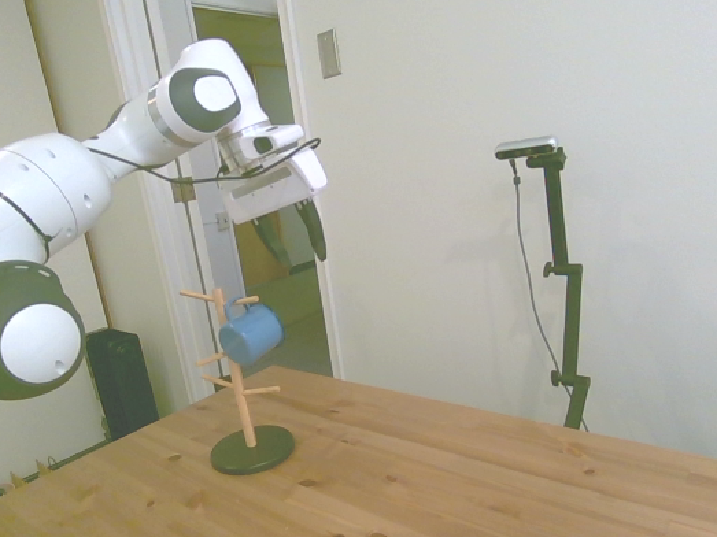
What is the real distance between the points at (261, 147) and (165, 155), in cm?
13.7
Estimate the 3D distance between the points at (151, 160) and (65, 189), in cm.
25.2
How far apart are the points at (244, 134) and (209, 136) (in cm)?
6.7
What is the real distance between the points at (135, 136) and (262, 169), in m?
0.181
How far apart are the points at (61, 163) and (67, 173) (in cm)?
1.1
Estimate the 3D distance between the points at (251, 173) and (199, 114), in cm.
13.2
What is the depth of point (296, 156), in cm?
77.8
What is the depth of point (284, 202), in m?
0.831
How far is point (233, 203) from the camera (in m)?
0.891
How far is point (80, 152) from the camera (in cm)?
56.5
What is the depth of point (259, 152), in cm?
78.9
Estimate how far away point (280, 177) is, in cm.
81.2
